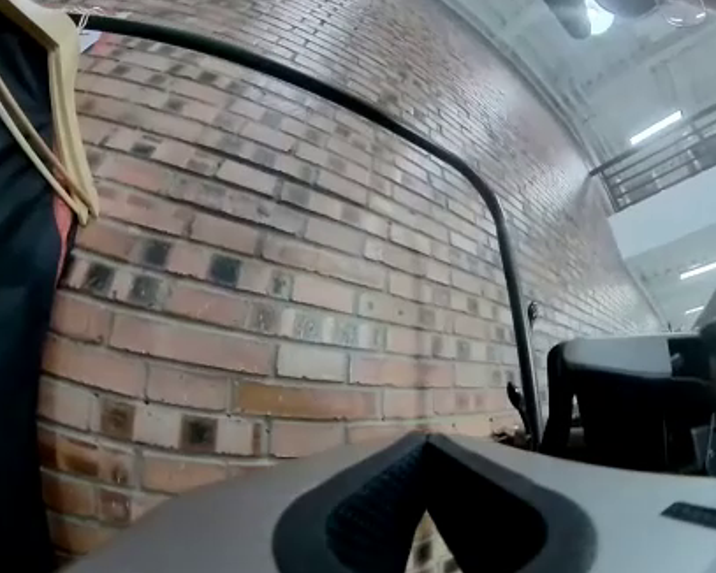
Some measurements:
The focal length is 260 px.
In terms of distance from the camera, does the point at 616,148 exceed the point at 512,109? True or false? true
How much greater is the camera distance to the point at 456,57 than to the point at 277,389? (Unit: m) 1.05
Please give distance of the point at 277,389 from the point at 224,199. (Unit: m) 0.34
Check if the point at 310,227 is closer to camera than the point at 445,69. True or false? true
